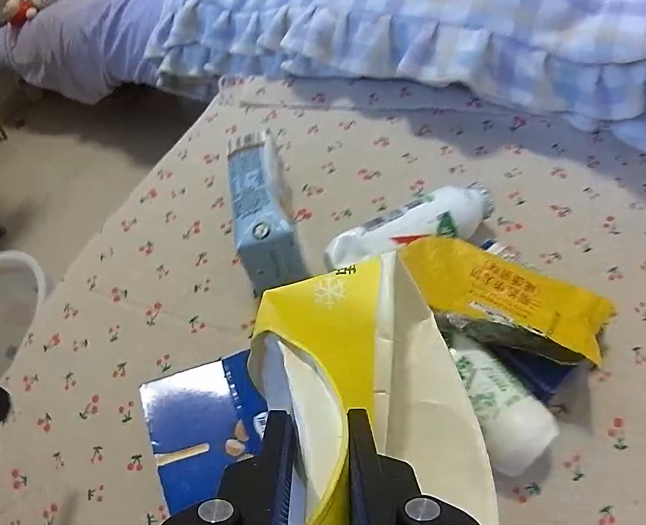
For this image, determine the depth of the surface at <624, 459>.
(A) 34.4 cm
(B) 10.0 cm
(C) 18.5 cm
C

Can you tell how far the surface at <504, 45> is from the camera?
(A) 16.0 cm
(B) 31.2 cm
(C) 8.2 cm
B

What is the direct line distance between the surface at <197, 199> and the surface at <504, 45>?
(A) 6.0 cm
(B) 10.1 cm
(C) 16.9 cm
(D) 28.3 cm
D

The surface at <290, 103> vs the surface at <197, 199>: how much deeper into the scene is the first?
(A) 6.8 cm
(B) 3.4 cm
A

whether the surface at <29, 265> is farther from the viewer than the surface at <14, 240>
(A) No
(B) Yes
A

What's the camera's distance to the surface at <87, 50>?
(A) 252.0 cm
(B) 428.3 cm
(C) 87.3 cm
(D) 148.3 cm
C

How far is the surface at <624, 459> located from the surface at <14, 240>?
(A) 76.8 cm
(B) 120.9 cm
(C) 299.4 cm
(D) 190.2 cm
B

